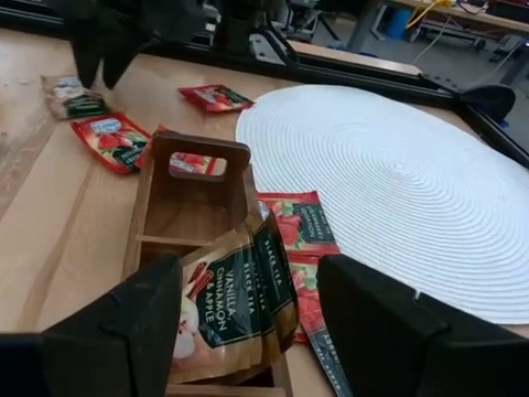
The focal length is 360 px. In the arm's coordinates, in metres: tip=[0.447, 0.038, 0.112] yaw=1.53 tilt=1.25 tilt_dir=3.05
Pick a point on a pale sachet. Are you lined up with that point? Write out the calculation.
Pale sachet: at (236, 298)
Going straight down, the gripper lands at: (216, 355)
Error right in the picture ~ 0.006 m
Error up in the picture ~ 0.020 m
Picture right, in the arm's axes = (cos(yaw), sin(yaw)) = (cos(1.53), sin(1.53)) = (0.041, 0.999)
Picture up, in the arm's axes = (-sin(yaw), cos(yaw)) = (-0.999, 0.041)
Move = error right * picture right + error up * picture up = 0.006 * (0.041, 0.999) + 0.020 * (-0.999, 0.041) = (-0.020, 0.007) m
New position = tip + move = (0.447, 0.038) + (-0.020, 0.007) = (0.427, 0.045) m
Length of the move = sqrt((-0.020)**2 + 0.007**2) = 0.021 m
Lined up (within 0.02 m)? 0.021 >= 0.02, so no
